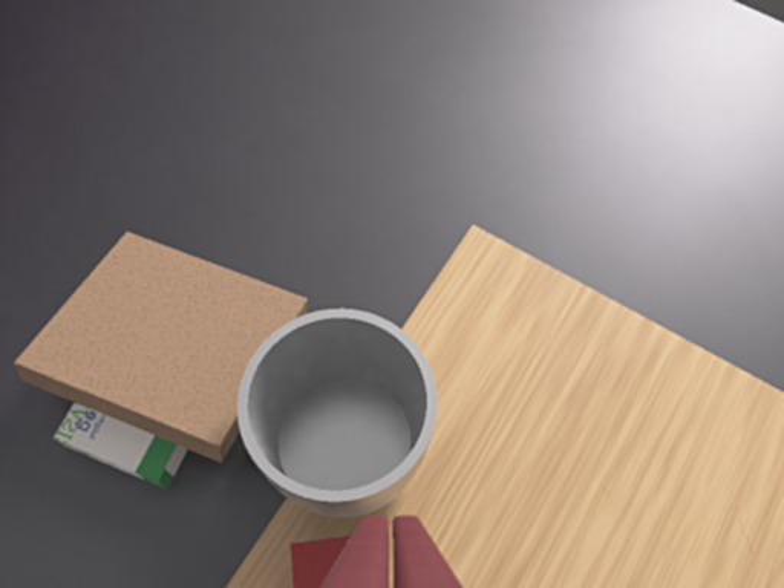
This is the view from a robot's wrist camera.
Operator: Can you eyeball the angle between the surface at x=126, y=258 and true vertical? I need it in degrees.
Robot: 75
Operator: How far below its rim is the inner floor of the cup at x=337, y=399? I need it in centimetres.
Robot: 6.6
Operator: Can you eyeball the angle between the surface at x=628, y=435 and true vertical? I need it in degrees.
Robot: 90
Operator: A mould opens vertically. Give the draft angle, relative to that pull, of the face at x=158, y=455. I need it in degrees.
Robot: 90
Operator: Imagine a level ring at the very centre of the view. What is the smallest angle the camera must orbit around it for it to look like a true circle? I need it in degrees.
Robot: 25
